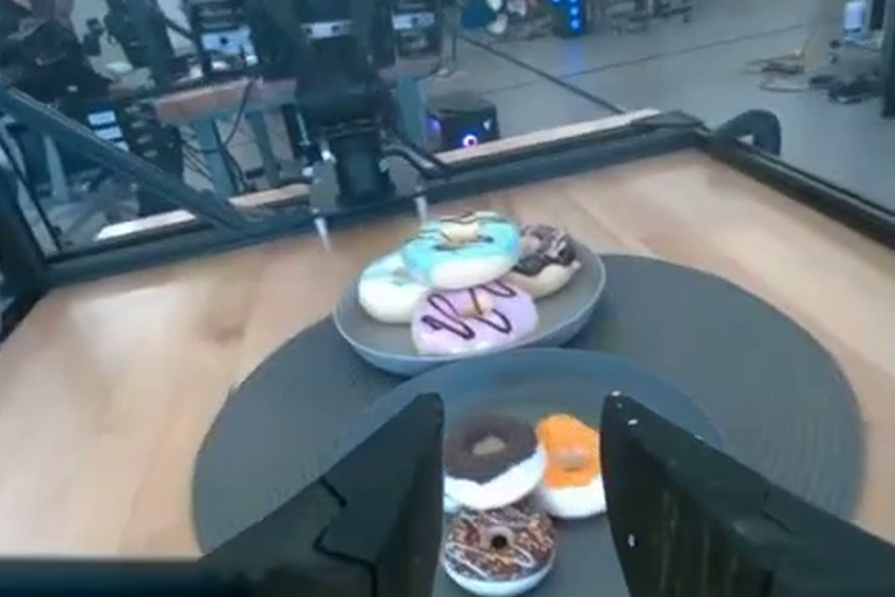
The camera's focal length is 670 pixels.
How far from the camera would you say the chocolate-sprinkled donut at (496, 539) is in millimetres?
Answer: 284 mm
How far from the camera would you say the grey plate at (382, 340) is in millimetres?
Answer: 461 mm
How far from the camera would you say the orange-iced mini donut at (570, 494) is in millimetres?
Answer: 297 mm
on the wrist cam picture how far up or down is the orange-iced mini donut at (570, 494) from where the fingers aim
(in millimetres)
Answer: down by 117 mm
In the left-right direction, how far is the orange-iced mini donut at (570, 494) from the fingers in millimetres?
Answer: right by 38 mm
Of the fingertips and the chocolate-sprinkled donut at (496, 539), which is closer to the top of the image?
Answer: the fingertips
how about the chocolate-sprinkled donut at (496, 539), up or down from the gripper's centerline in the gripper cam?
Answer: down
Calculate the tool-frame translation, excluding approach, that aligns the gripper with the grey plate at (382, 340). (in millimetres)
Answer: left by 65 mm / down by 113 mm
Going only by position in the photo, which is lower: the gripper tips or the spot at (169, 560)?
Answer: the spot at (169, 560)
